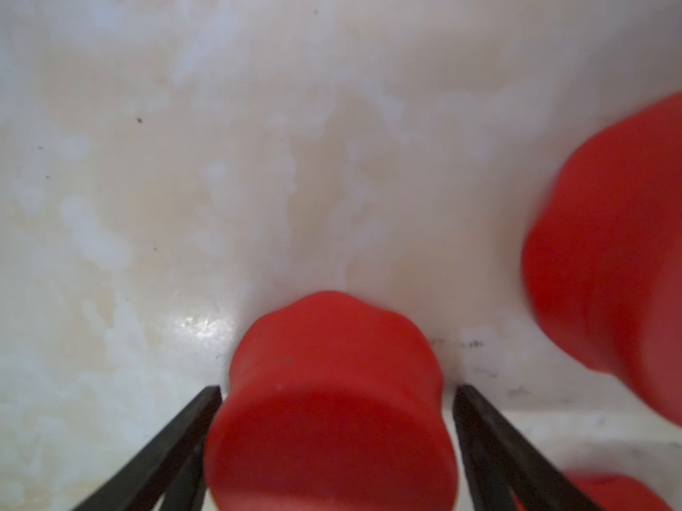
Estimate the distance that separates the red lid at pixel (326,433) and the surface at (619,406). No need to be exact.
about 10 cm
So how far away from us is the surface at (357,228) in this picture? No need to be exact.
about 8 cm
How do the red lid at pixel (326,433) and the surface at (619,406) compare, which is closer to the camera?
the red lid at pixel (326,433)
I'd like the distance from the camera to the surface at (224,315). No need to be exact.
about 9 cm
